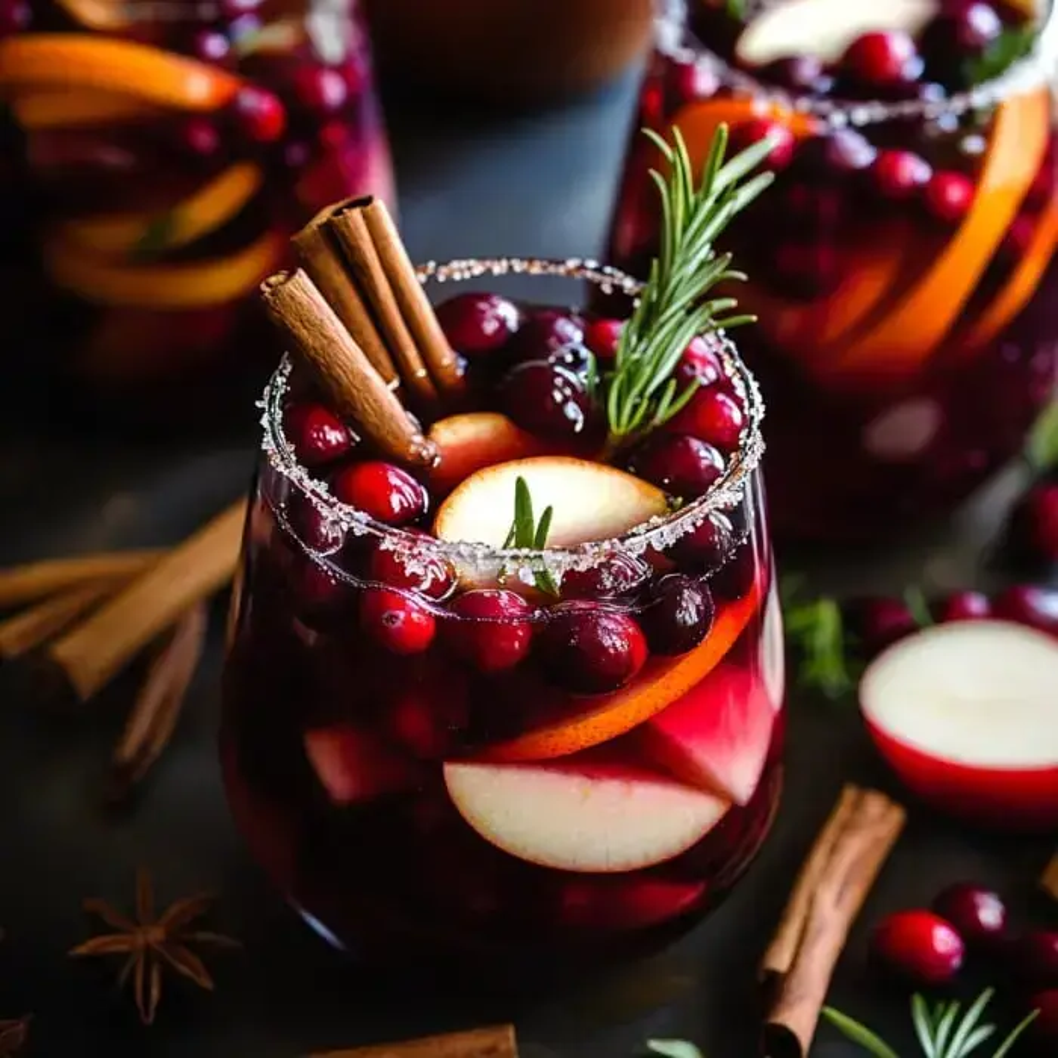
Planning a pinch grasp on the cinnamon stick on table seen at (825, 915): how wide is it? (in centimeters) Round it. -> I'd say 1 cm.
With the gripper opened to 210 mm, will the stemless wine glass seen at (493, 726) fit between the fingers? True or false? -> True.
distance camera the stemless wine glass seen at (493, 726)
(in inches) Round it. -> Looks like 16 in.
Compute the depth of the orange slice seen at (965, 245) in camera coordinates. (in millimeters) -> Depth: 497 mm.
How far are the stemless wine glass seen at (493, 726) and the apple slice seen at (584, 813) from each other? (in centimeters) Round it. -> Approximately 2 cm.
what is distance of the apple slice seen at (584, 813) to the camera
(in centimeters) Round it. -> Around 41 cm.
